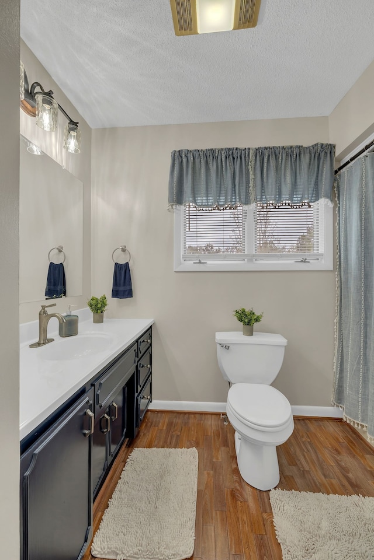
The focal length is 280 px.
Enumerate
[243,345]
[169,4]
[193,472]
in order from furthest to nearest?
[243,345]
[193,472]
[169,4]

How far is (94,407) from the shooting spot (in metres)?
1.23

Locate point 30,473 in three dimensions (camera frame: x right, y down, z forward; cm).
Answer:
(-44, 54, 77)

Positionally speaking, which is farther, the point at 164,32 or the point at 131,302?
the point at 131,302

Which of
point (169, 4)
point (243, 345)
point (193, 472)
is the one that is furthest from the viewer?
point (243, 345)

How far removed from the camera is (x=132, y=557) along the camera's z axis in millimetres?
1213

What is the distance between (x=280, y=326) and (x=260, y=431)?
1043 millimetres

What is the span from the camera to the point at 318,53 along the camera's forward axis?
65.7 inches

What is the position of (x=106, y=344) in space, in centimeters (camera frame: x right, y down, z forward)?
(-50, 40, 173)

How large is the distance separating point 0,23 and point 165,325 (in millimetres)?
2159

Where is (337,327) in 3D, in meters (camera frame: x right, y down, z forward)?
(1.25, 0.40, 2.30)

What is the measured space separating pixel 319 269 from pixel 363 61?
141 cm

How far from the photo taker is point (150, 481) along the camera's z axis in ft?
5.35

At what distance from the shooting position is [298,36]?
155 cm

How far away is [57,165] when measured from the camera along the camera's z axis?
6.32 ft

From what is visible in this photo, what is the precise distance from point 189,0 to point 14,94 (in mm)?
1267

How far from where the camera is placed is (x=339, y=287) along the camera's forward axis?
7.54ft

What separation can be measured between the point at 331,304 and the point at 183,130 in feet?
6.47

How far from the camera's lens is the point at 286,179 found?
2.31 metres

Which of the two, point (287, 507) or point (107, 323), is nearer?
point (287, 507)

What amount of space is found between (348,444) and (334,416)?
0.34 meters

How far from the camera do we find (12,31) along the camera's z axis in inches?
20.8

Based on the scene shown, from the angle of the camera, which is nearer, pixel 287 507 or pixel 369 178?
pixel 287 507
